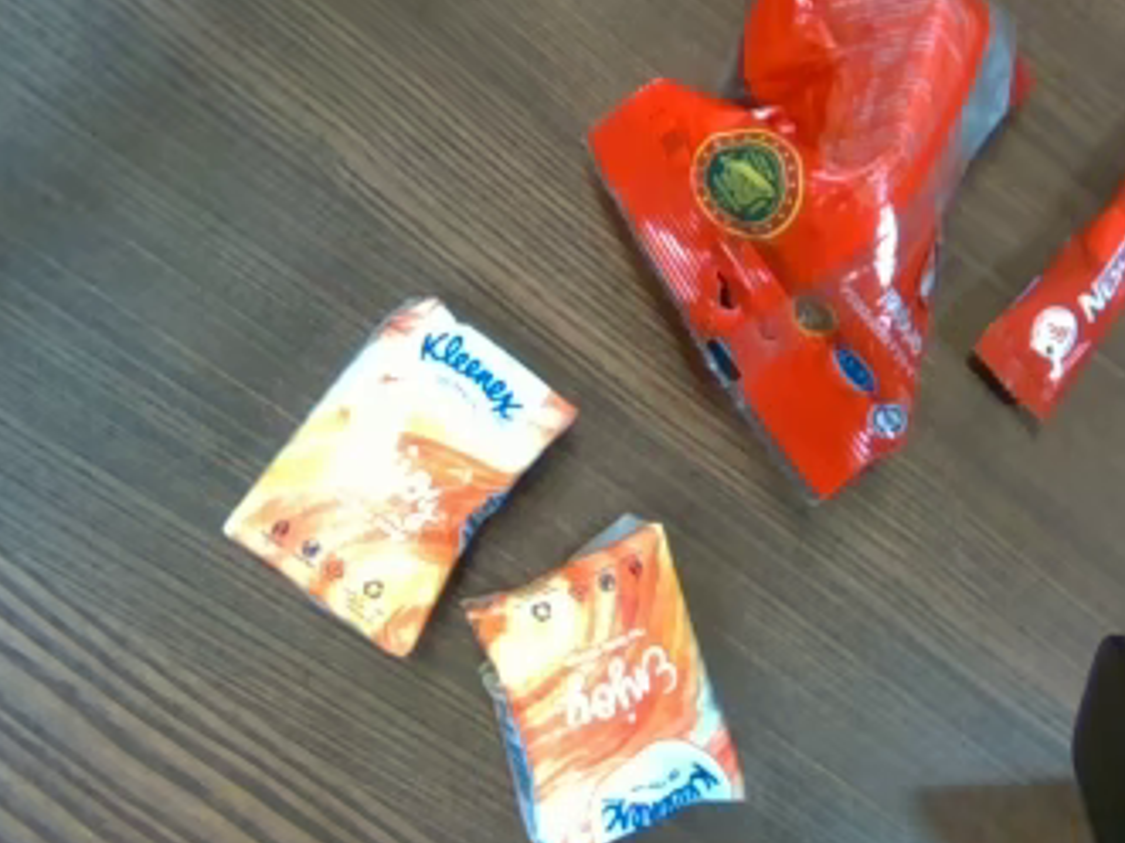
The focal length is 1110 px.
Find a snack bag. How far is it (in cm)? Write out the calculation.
Pixel: (433, 423)
Edges: (312, 594), (495, 348)
Size in pixels = √((495 − 312)² + (594 − 348)²) = 307 px
Physical size ≈ 7.0 cm
Depth = focal length × physical size / size in pixels = 1110 × 7.0 / 307 = 25.3 cm
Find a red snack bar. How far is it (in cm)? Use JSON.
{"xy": [1045, 338], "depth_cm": 32.5}
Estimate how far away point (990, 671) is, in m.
0.320
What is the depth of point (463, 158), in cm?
29.9
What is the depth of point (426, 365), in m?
0.259
